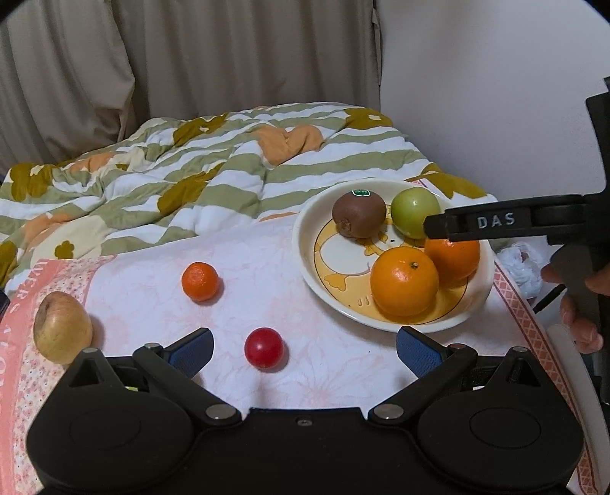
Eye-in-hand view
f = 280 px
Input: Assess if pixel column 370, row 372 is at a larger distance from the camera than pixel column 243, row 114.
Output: No.
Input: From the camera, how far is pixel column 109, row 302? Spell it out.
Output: Twenty-six centimetres.
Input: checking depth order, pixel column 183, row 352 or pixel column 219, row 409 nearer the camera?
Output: Pixel column 219, row 409.
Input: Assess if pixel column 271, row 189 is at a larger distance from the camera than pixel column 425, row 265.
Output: Yes.
